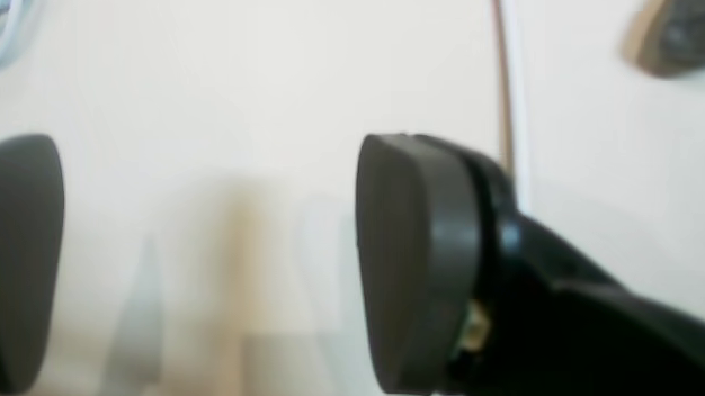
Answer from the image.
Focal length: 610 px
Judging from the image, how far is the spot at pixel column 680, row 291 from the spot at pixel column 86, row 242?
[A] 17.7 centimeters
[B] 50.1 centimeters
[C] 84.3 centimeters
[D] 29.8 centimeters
[A]
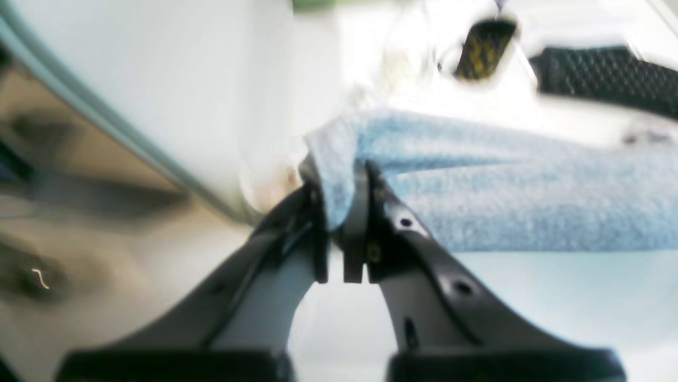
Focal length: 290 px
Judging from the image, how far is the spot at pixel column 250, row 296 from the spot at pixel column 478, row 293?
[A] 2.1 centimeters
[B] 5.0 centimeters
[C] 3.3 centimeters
[B]
